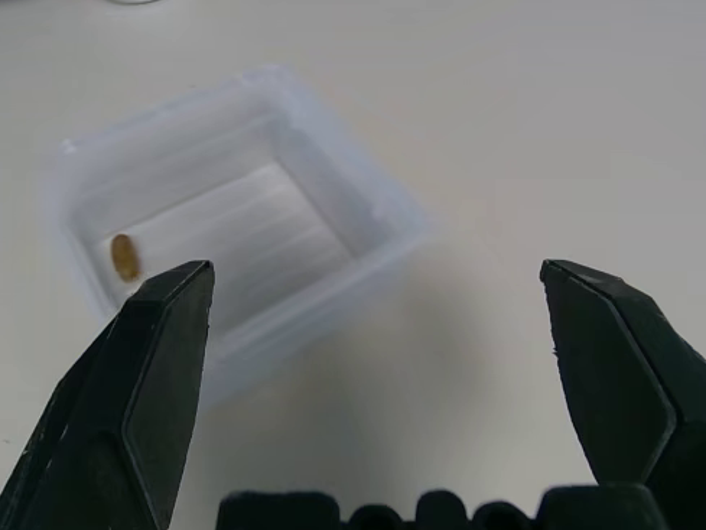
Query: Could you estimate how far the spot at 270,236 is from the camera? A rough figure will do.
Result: 0.25m
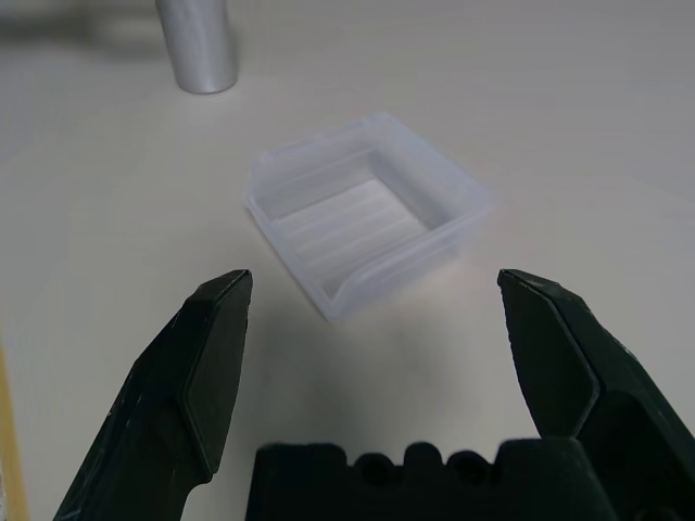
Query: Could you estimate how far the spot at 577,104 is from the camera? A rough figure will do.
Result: 0.40m
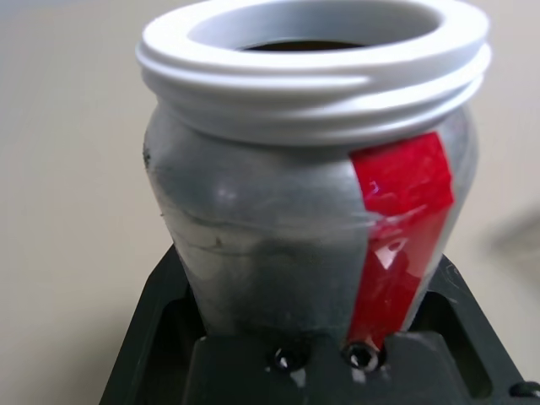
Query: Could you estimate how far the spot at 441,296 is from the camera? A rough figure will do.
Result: 0.08m
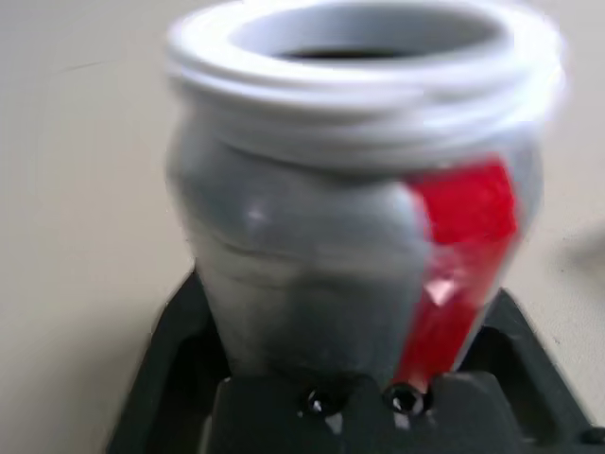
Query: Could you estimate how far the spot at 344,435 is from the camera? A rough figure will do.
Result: 0.06m
